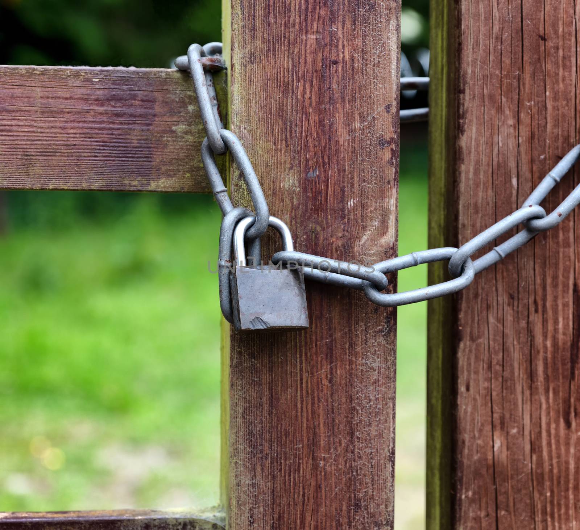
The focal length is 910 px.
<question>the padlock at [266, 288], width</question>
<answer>Roughly 3.9 cm</answer>
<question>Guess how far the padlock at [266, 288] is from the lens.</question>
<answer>Roughly 48.9 cm</answer>
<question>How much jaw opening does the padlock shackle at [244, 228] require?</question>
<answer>Roughly 3.1 cm</answer>
